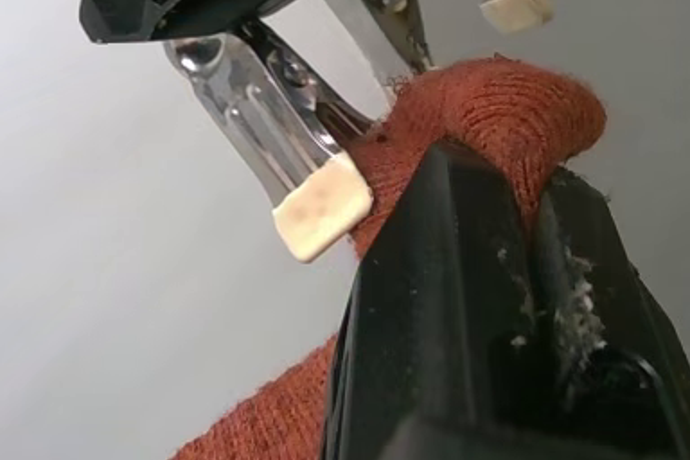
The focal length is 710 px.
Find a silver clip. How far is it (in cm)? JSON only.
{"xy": [286, 121], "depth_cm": 12.0}
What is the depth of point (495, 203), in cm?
7.5
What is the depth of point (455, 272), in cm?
6.4
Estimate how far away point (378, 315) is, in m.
0.067
